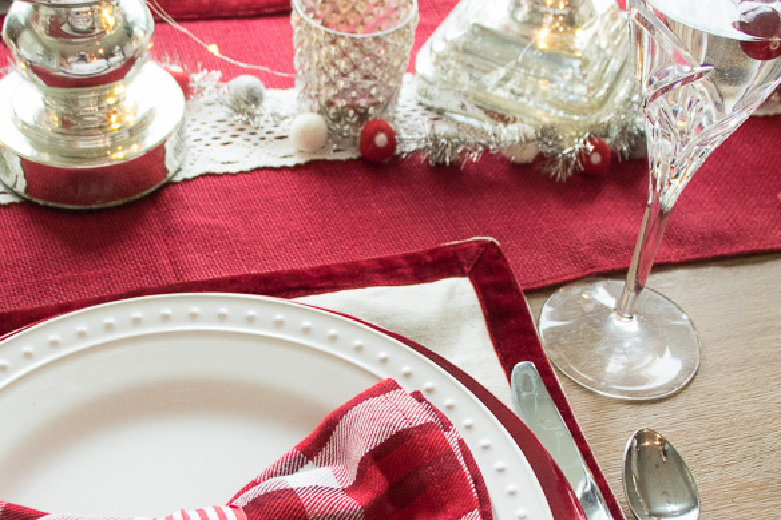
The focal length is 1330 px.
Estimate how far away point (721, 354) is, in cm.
62.2
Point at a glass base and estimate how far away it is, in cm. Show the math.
Position in the image: (619, 341)
Opposite edges: (539, 316), (698, 366)
Apparent span = sqrt((698 - 539)^2 + (366 - 316)^2) = 167 px
Real span ≈ 7.8 cm
Depth = focal length * real span / apparent span = 1330 * 7.8 / 167 = 62.1 cm
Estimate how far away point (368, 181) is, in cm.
71.0
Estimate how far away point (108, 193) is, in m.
0.68
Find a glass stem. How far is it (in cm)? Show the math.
Position in the image: (645, 249)
Opposite edges: (623, 317), (655, 173)
Apparent span = sqrt((655 - 623)^2 + (317 - 173)^2) = 148 px
Real span ≈ 6.7 cm
Depth = focal length * real span / apparent span = 1330 * 6.7 / 148 = 60.2 cm
